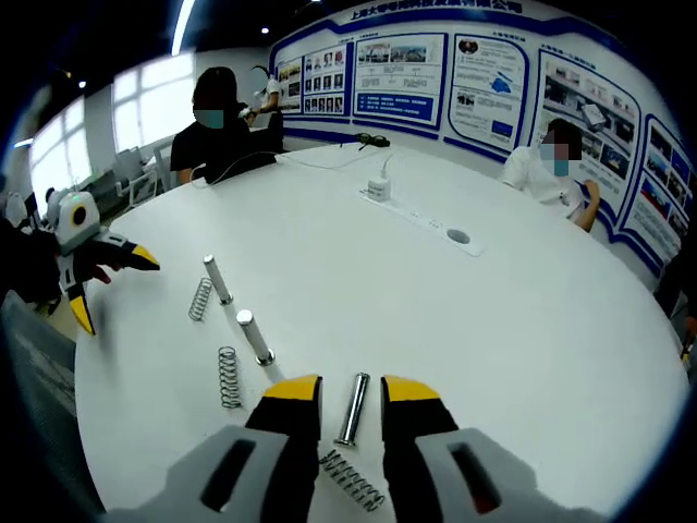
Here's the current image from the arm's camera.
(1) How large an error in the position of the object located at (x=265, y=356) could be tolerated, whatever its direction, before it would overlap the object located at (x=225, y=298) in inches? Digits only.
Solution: 2.9
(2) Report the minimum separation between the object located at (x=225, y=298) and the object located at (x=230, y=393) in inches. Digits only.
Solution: 2.1
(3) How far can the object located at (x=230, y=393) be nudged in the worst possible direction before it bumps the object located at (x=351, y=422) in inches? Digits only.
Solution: 3.0
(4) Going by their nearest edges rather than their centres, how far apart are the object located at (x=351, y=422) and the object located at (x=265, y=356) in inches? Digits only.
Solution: 2.6
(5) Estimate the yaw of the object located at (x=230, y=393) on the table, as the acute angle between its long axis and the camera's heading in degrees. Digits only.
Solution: 21
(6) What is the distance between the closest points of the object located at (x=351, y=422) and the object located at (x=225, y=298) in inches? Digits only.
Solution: 5.8
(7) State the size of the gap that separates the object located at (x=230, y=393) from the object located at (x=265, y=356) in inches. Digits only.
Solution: 0.7
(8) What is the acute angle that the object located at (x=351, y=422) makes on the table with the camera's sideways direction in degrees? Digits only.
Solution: 76
